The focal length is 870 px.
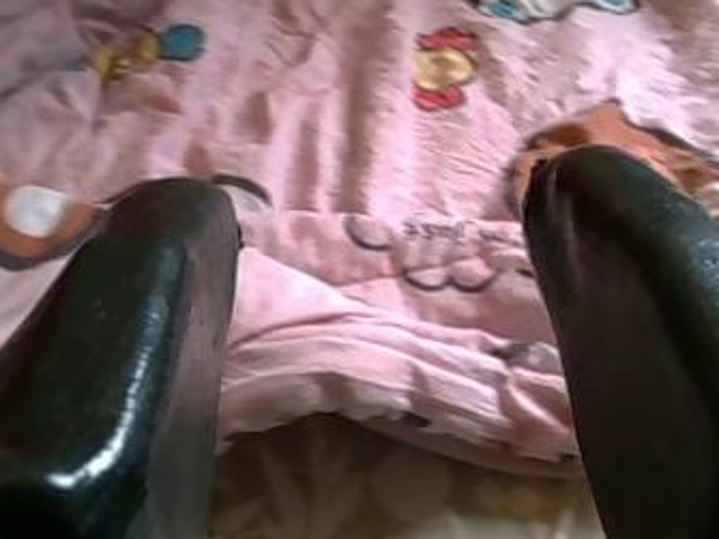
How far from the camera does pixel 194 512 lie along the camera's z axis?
0.077 meters

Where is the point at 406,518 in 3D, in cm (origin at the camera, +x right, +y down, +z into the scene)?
(2.4, 13.1, 45.2)

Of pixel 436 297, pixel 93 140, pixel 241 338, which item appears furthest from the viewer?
pixel 93 140

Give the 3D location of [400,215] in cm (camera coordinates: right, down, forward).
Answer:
(2.7, -3.6, 58.2)

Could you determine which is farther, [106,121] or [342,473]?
[106,121]

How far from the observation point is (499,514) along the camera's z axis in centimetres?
45.2

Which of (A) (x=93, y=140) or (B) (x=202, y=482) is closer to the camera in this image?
(B) (x=202, y=482)

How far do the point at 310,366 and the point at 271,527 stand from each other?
4.07 inches

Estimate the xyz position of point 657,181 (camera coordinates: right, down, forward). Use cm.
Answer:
(2.8, -0.8, 8.1)

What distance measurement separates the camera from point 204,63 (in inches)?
27.93

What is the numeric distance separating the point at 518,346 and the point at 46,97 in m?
0.442

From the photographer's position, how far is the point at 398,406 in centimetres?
41.2

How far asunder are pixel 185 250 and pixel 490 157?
585 millimetres

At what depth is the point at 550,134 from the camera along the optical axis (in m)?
0.658

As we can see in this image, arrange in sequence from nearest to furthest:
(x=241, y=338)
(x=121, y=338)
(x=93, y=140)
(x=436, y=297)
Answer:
1. (x=121, y=338)
2. (x=241, y=338)
3. (x=436, y=297)
4. (x=93, y=140)

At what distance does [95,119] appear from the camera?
0.677m

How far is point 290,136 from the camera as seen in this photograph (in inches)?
25.93

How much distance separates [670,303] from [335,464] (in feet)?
1.384

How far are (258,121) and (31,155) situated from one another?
0.172 m

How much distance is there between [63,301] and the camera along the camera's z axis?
68mm

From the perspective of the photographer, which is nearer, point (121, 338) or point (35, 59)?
point (121, 338)

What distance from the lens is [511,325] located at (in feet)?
1.601

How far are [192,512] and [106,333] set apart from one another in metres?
0.021
